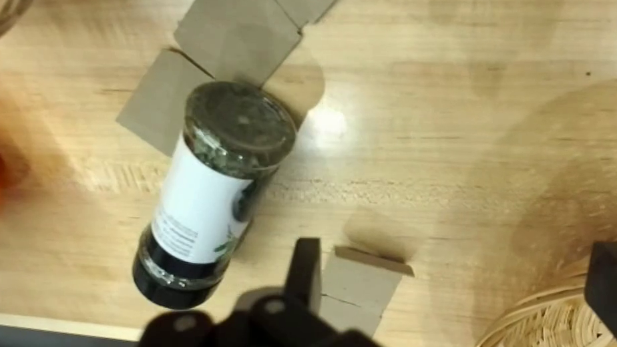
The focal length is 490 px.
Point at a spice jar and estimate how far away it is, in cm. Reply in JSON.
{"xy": [204, 197], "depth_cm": 21.2}
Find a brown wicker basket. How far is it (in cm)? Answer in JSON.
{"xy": [539, 337], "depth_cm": 28.0}
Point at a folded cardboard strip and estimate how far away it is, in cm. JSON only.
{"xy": [237, 27], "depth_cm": 21.5}
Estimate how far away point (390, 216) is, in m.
0.264
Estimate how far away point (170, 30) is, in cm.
22.6
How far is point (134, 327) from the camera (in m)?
0.384
